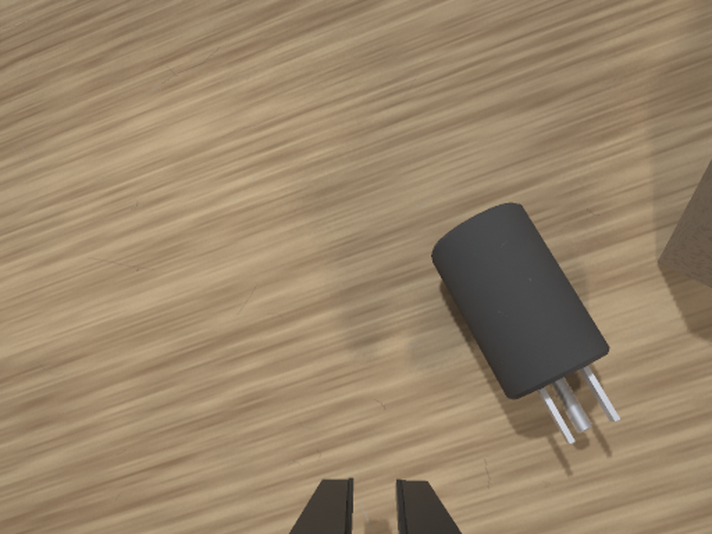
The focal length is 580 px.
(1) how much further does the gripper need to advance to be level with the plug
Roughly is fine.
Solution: 15 mm
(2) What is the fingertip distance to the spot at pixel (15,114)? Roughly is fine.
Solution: 210 mm
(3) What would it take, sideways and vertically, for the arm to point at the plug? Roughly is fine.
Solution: right 38 mm, up 42 mm
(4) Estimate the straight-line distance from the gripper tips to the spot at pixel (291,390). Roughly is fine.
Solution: 57 mm
